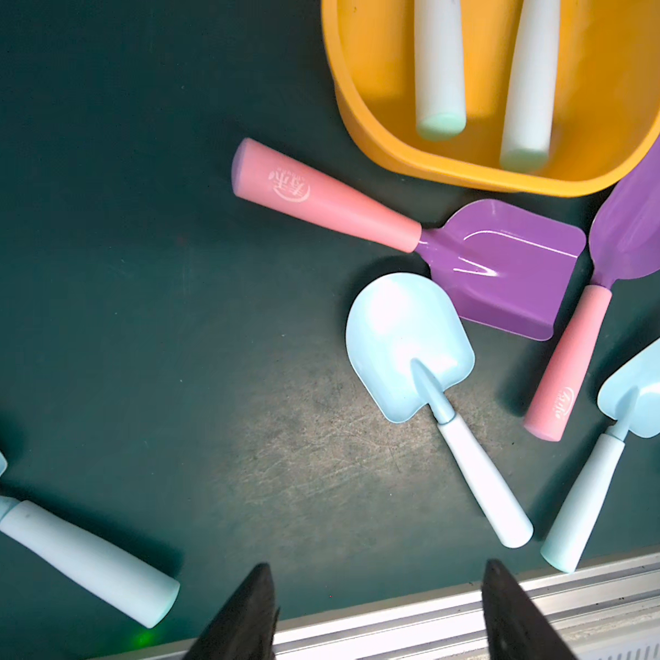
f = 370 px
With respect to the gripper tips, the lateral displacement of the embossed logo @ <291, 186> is forty-four millimetres left.
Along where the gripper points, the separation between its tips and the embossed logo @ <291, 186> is one hundred thirty-four millimetres.
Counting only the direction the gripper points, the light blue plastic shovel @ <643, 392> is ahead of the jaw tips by one hundred seventy-seven millimetres.
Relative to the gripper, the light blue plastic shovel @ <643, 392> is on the right.
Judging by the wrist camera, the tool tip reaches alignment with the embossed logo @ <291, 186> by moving up.
